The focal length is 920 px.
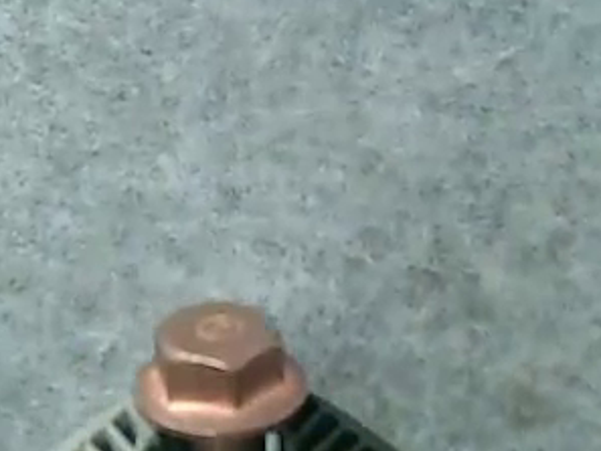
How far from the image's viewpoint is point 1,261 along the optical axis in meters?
0.182

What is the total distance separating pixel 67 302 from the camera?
18.1 centimetres

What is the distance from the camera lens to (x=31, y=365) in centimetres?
17.4

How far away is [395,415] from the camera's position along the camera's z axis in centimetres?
18.2

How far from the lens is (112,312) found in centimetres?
18.2

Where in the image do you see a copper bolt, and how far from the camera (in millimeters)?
[221, 375], 111 millimeters

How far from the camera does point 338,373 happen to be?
0.184m

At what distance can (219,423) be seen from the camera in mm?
111
